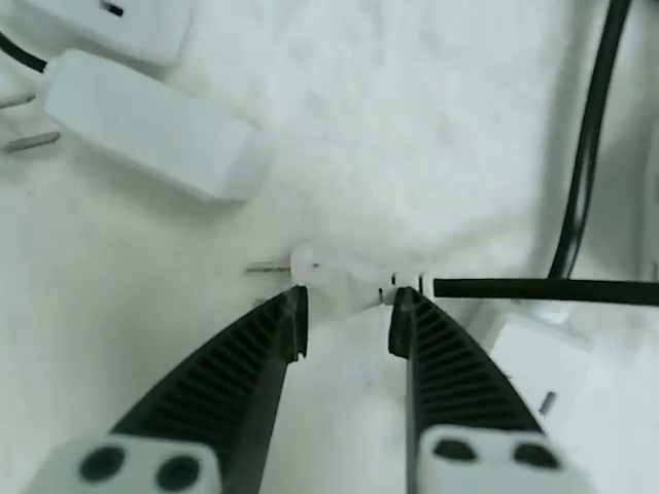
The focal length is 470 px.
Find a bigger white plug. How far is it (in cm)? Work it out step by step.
Position in the image: (188, 141)
Endpoints: (135, 165), (170, 89)
Apparent span = √((170 - 135)² + (165 - 89)²) = 84 px
Actual span ≈ 2.3 cm
Depth = focal length · actual span / apparent span = 470 · 2.3 / 84 = 12.9 cm
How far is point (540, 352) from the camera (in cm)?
13.2
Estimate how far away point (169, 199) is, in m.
0.16
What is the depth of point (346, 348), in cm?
15.3
